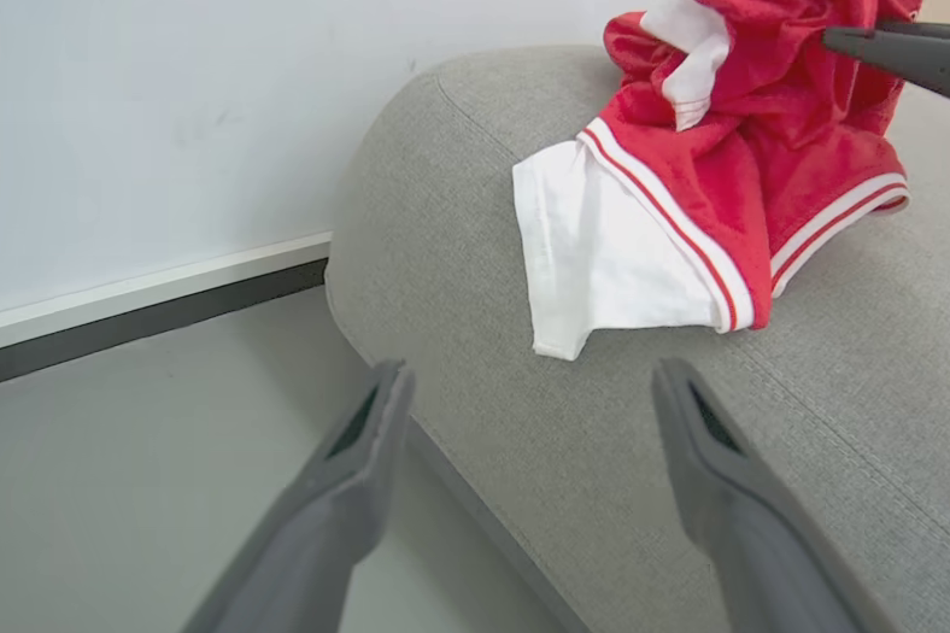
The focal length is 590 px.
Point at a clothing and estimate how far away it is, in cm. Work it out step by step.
Location: (734, 147)
Endpoints: (512, 175), (894, 111)
Size in pixels = sqrt((894 - 512)**2 + (175 - 111)**2) = 387 px
Physical size ~ 23.4 cm
Distance = focal length * physical size / size in pixels = 590 * 23.4 / 387 = 35.7 cm
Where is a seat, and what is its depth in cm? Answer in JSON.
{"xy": [892, 414], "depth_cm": 29.0}
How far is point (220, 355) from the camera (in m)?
0.577
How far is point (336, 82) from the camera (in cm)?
52.1
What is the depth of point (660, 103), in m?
0.353
